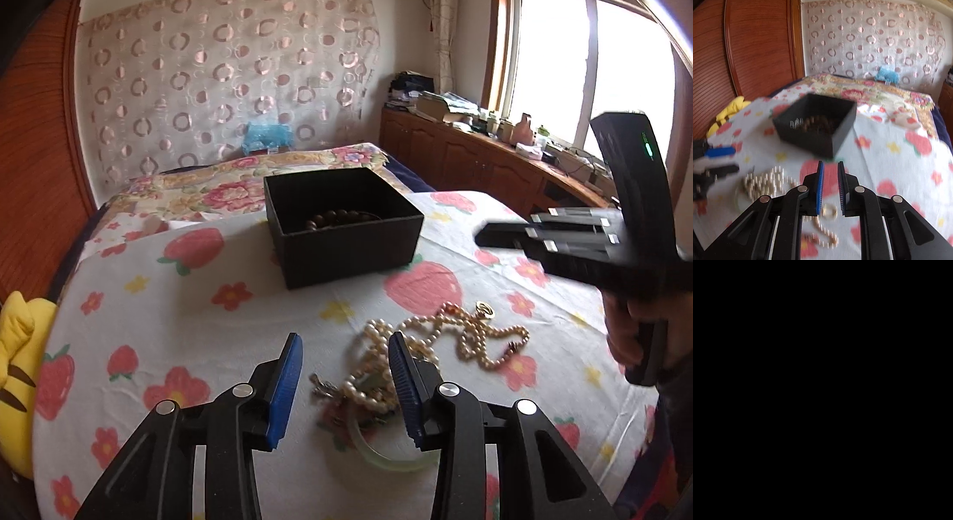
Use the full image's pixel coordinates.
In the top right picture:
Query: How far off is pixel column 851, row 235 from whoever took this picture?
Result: 11.2 centimeters
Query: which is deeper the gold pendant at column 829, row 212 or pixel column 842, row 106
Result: pixel column 842, row 106
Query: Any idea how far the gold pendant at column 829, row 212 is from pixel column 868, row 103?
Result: 90.2 centimeters
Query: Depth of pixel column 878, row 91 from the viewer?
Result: 107.7 centimeters
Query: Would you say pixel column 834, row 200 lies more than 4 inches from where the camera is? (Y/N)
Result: Y
